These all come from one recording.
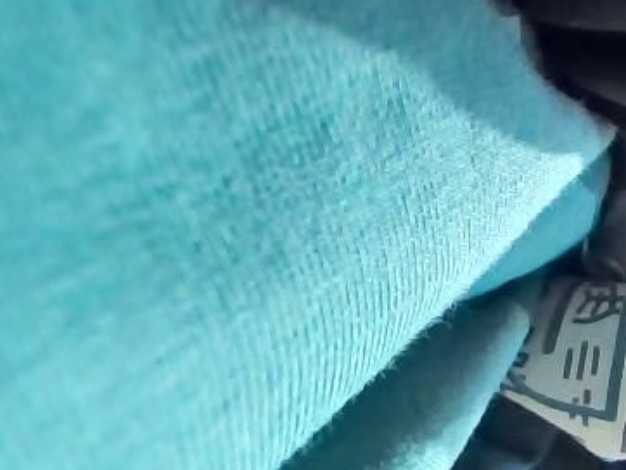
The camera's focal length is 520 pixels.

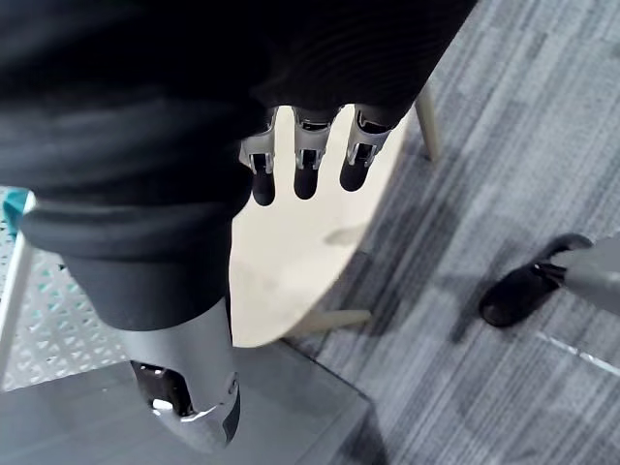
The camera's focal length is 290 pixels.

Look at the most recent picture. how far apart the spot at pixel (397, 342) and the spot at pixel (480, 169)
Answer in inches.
about 15.1 inches
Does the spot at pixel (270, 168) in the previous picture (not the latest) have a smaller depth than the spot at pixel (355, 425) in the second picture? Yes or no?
yes
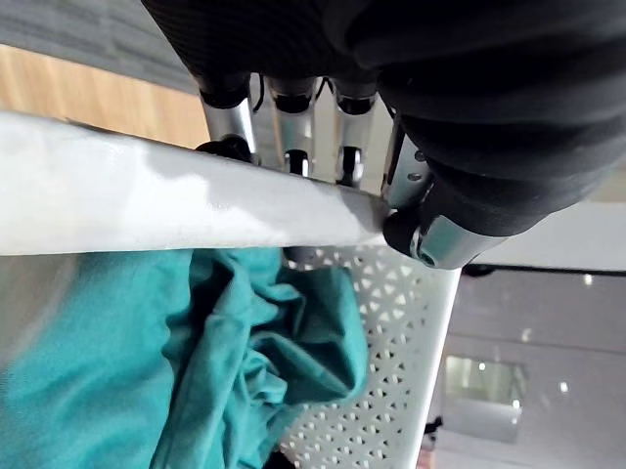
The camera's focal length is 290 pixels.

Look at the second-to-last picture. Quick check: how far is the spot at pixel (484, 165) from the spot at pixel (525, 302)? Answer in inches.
about 10.4 inches
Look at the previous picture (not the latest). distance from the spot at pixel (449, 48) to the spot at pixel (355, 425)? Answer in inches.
about 31.4 inches
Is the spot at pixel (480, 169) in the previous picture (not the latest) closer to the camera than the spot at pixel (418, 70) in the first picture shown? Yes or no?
no
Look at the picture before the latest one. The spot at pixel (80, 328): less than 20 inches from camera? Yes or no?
yes
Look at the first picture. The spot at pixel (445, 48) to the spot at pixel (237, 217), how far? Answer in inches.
about 1.0 inches
